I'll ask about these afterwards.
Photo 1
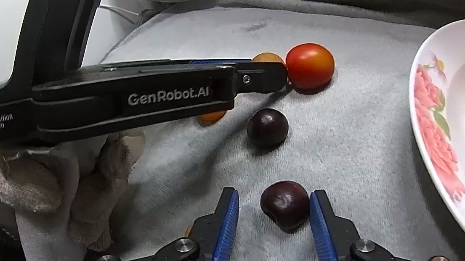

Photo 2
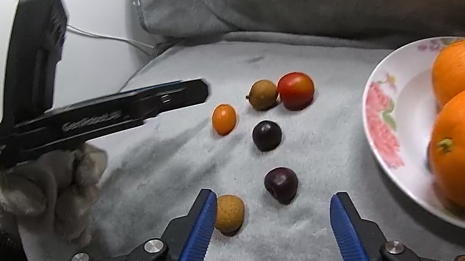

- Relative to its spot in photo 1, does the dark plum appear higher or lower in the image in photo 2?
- lower
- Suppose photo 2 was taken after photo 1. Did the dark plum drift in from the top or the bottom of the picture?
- the top
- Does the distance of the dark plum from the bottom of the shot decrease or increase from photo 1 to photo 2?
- decrease
